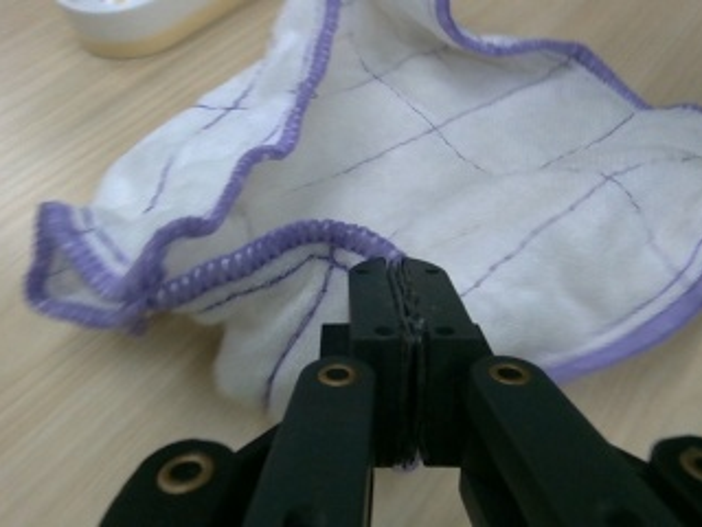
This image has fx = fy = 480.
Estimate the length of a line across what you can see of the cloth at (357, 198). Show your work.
Physical size ≈ 19.5 cm
Endpoints: (173, 116), (666, 337)
Apparent size = √((666 - 173)² + (337 - 116)²) = 540 px
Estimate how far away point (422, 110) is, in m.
0.208
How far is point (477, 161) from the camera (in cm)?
19.2
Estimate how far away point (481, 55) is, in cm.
21.6
